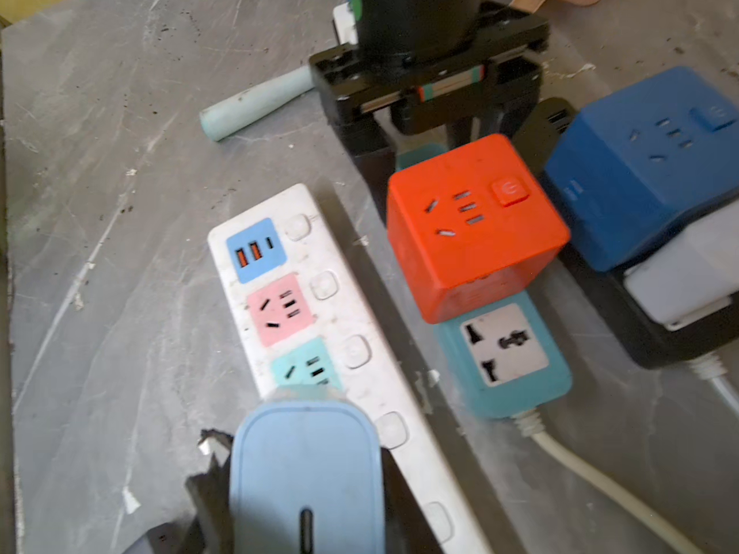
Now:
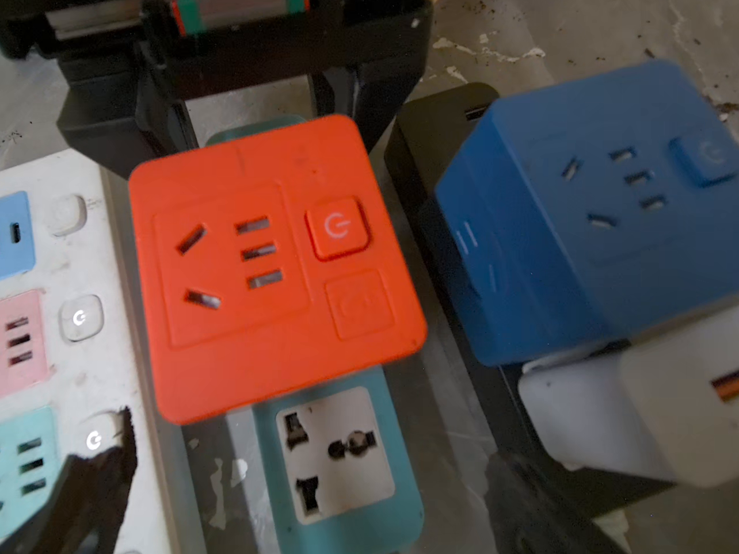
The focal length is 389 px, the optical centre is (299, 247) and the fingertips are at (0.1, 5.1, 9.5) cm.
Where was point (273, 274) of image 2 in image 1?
[479, 216]
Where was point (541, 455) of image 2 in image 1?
[650, 323]
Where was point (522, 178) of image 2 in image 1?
[606, 144]
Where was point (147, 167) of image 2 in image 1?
[398, 174]
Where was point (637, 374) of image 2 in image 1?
[696, 235]
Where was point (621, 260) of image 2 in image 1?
[673, 175]
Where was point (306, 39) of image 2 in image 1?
[478, 94]
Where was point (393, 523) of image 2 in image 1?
[551, 382]
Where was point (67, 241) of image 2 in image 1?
[303, 242]
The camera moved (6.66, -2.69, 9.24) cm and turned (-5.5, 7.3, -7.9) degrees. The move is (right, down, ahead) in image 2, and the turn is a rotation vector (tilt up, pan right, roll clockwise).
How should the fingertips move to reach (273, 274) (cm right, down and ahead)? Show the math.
In image 1: (479, 216)
Lens distortion: small
Corrected for the turn = (479, 216) rotated by (5.5, -7.3, 7.9) degrees = (428, 201)
Disparity in x = 428 - 273 = 155 px
Pixels from centre = 428 - 299 = 129 px
Depth = (focal length * move right - pixels from centre * move ahead) / disparity = (389 * 6.66 - 129 * 9.24) / 155 = (2590.74 - 1191.96) / 155 = 1398.78 / 155 = 9.0 cm
Right of the camera = (x - centre x) * depth / focal length = (273 - 299) * 9.0 / 389 = -0.6 cm
Down from the camera = (y - centre y) * depth / focal length = (274 - 247) * 9.0 / 389 = 0.6 cm
Offset = (right, down, depth) - fingertips = (-0.6, 0.6, 9.0) - (0.1, 5.1, 9.5) = (-0.7, -4.5, -0.5) cm
Would the fingertips close on that exact spot? no
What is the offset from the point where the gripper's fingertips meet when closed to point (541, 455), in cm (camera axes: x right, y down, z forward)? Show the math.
In image 1: (650, 323)
Lens distortion: small
Corrected for the turn = (650, 323) rotated by (5.5, -7.3, 7.9) degrees = (555, 318)
Disparity in y = 318 - 455 = -137 px
Pixels from centre = 318 - 247 = 71 px
Depth = (focal length * move down - pixels from centre * move ahead) / disparity = (389 * (-2.69) - 71 * 9.24) / (-137) = (-1046.41 - 656.04) / (-137) = -1702.45 / (-137) = 12.4 cm
Right of the camera ≈ 7.7 cm
Down from the camera ≈ 6.2 cm
Offset = (right, down, depth) - fingertips = (7.7, 6.2, 12.4) - (0.1, 5.1, 9.5) = (7.6, 1.1, 2.9) cm
Would the fingertips close on that exact spot? no
